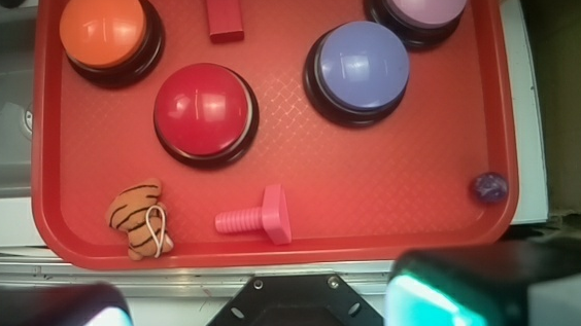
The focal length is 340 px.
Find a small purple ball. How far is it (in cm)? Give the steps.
Pixel: (489, 186)
Edge pixels: (471, 188), (508, 188)
Size in pixels = 508 − 471 = 37 px
True size ≈ 3.0 cm
Depth = focal length × true size / size in pixels = 340 × 3.0 / 37 = 27.6 cm
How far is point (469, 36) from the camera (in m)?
0.30
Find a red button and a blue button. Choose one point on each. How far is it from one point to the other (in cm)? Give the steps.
Red button: at (202, 112), depth ≈ 26.5 cm
Blue button: at (362, 66), depth ≈ 26.5 cm
Offset in the image plane ≈ 13.1 cm
Depth offset = 26.5 − 26.5 = 0.0 cm
Straight-line distance = √(offset in the image plane² + depth offset²) = √(13.1² + 0.0²) = 13.1 cm
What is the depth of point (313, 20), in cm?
30.1
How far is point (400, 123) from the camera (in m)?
0.30
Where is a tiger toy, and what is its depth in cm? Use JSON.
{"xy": [138, 219], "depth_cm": 26.1}
